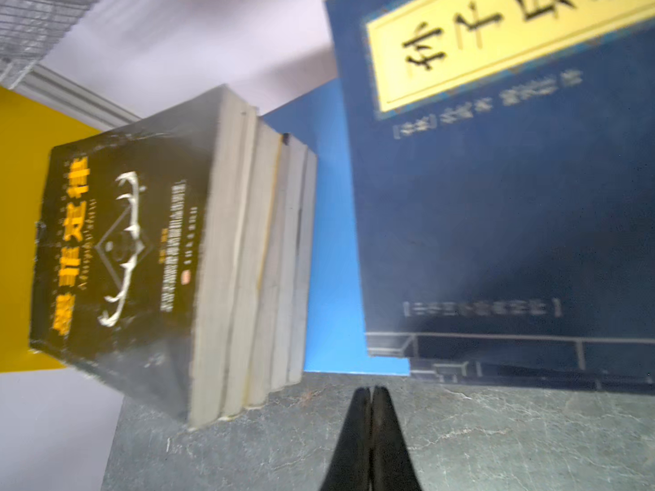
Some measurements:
Work out how much farther the point at [266, 138] lies from the camera than the point at [210, 259] does. Tell me briefly. About 1 in further away.
Depth to the point at [517, 204], please. Answer in a sentence. It's about 3 in away.
quick q: the point at [71, 157] under 20 in from the cam? True or false? true
Along the viewing direction, how far away is the point at [466, 421]? Tell me briefly. Estimated at 10 in.
As seen in the photo, which lies farther from the camera: the point at [525, 88] or the point at [191, 50]? Answer in a sentence. It would be the point at [191, 50].
